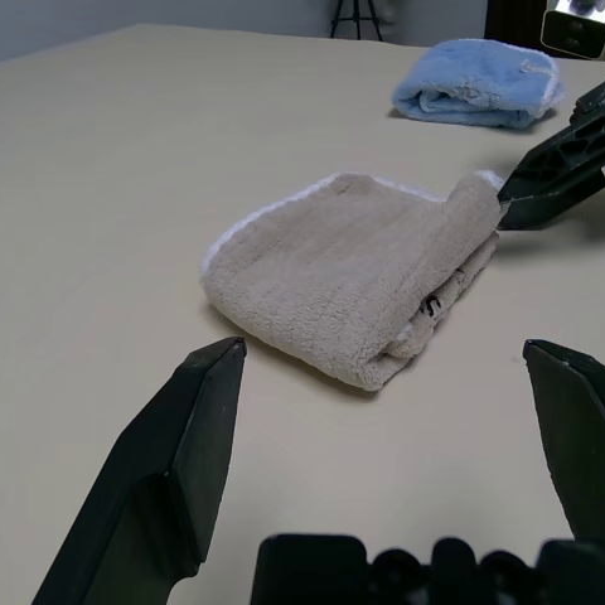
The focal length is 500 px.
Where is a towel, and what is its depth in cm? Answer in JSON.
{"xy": [344, 274], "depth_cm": 26.8}
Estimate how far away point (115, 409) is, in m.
0.251
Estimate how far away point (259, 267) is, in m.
0.275
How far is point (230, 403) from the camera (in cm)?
10.9
